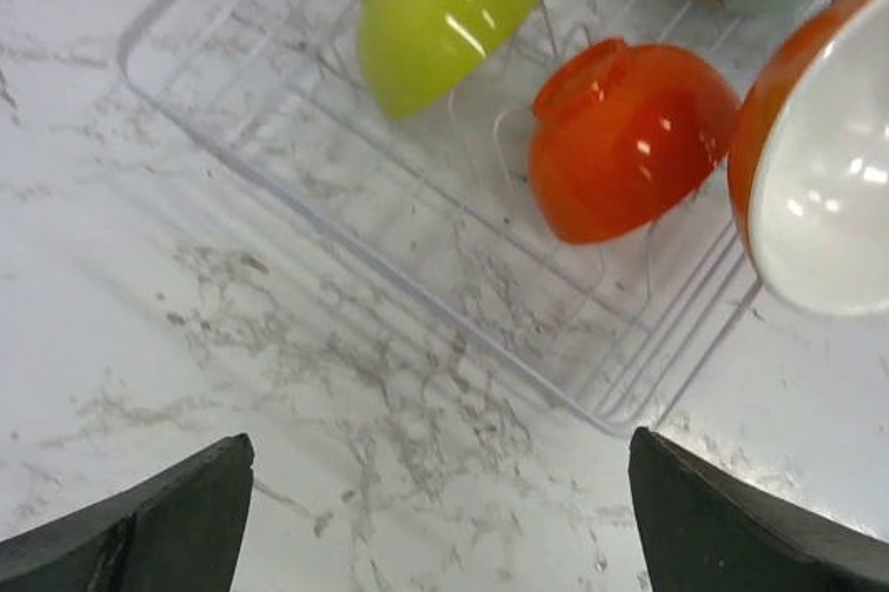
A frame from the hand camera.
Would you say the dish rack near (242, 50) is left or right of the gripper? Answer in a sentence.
With the gripper as reference, the dish rack near (242, 50) sits to the left.
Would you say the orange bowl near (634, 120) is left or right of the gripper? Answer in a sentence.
With the gripper as reference, the orange bowl near (634, 120) sits to the right.
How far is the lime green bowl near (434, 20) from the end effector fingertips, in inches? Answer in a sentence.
The lime green bowl near (434, 20) is located 9.8 inches from the end effector's fingertips.
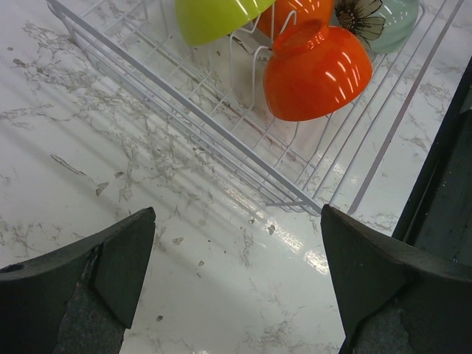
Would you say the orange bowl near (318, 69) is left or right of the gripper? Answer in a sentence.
With the gripper as reference, the orange bowl near (318, 69) sits to the right.
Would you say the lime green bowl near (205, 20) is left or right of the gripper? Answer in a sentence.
With the gripper as reference, the lime green bowl near (205, 20) sits to the left.
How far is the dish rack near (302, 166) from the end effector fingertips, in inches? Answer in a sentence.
The dish rack near (302, 166) is located 8.8 inches from the end effector's fingertips.
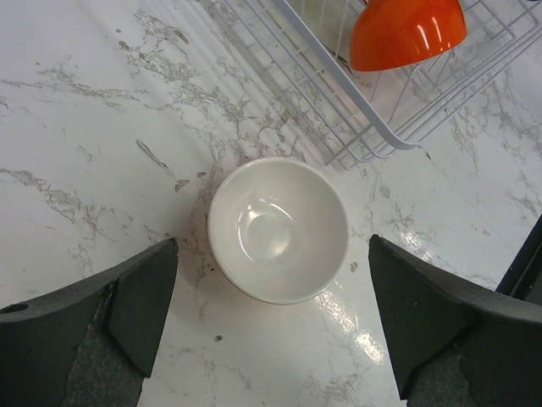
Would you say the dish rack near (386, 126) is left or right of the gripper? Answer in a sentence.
With the gripper as reference, the dish rack near (386, 126) sits to the right.
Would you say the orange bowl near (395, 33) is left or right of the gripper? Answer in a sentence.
With the gripper as reference, the orange bowl near (395, 33) sits to the right.
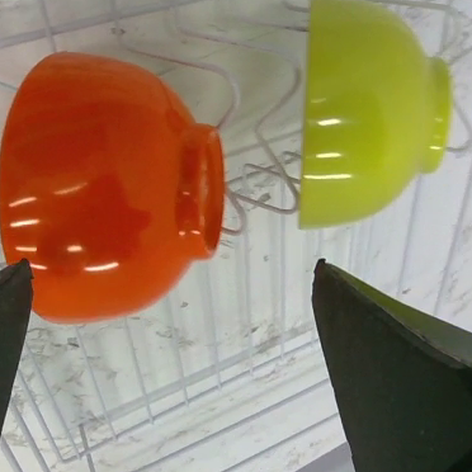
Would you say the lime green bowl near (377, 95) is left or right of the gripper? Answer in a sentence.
With the gripper as reference, the lime green bowl near (377, 95) sits to the right.
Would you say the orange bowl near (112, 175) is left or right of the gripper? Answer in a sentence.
With the gripper as reference, the orange bowl near (112, 175) sits to the left.
